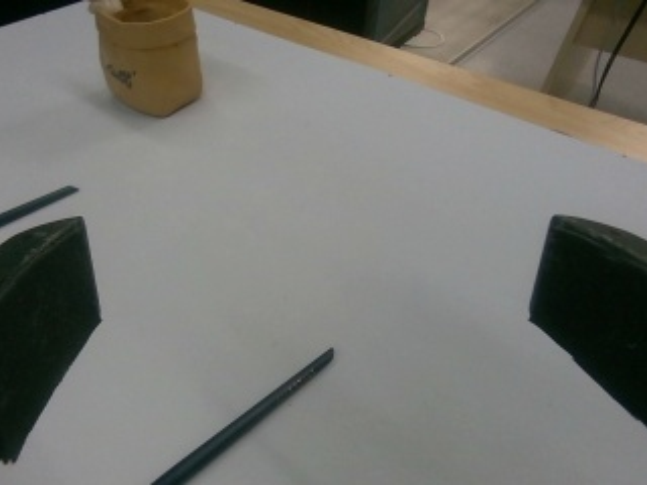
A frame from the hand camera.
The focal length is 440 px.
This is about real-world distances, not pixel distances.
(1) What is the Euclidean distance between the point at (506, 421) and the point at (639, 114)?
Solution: 78.2 inches
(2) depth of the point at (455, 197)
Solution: 12.0 inches
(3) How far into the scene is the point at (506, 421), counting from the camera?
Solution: 7.9 inches
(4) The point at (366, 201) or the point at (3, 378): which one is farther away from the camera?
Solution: the point at (366, 201)
